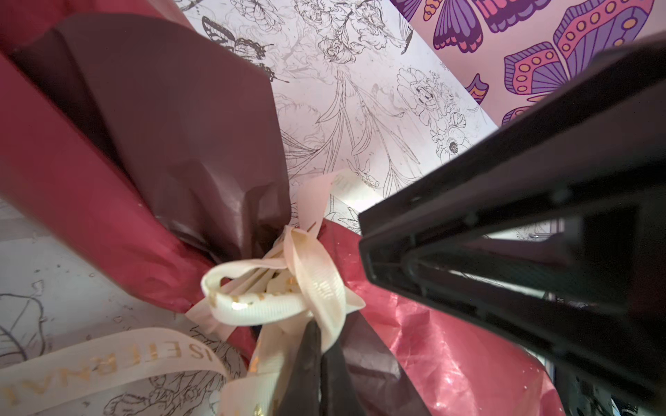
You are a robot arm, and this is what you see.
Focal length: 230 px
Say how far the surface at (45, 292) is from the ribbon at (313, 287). About 0.128 m
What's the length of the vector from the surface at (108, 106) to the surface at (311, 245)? About 0.087 m
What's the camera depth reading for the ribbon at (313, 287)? About 0.080 m
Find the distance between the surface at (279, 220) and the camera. About 0.118 m
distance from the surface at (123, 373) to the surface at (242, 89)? About 0.132 m
